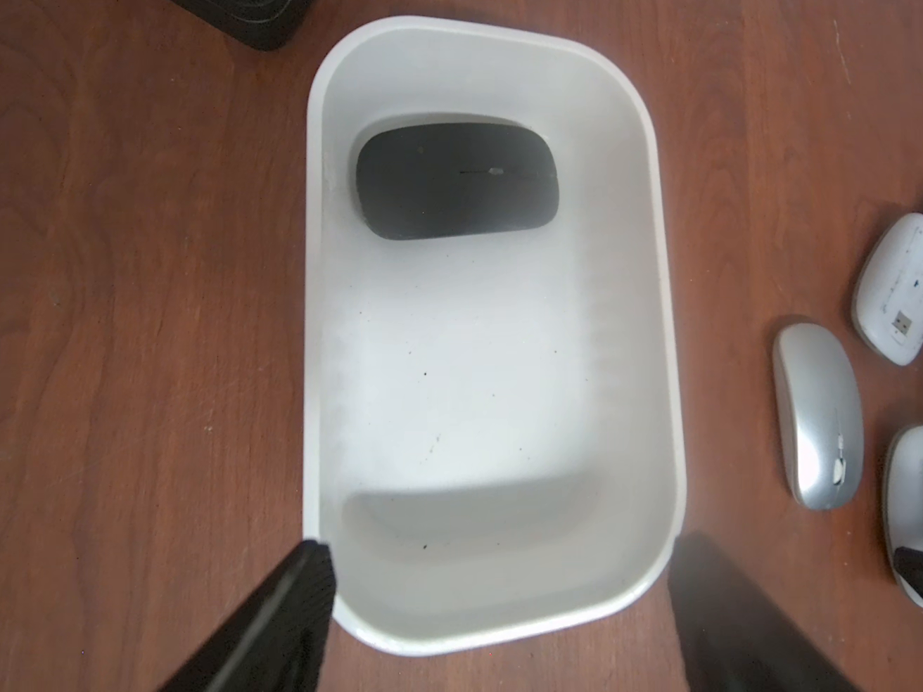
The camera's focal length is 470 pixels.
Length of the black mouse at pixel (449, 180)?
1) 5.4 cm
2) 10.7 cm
2
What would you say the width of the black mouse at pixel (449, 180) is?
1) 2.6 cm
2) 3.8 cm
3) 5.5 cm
3
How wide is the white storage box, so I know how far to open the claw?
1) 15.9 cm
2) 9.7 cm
1
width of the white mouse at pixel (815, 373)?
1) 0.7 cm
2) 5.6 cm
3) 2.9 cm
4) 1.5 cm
2
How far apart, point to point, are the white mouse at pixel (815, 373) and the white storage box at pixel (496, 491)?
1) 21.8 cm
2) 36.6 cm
1
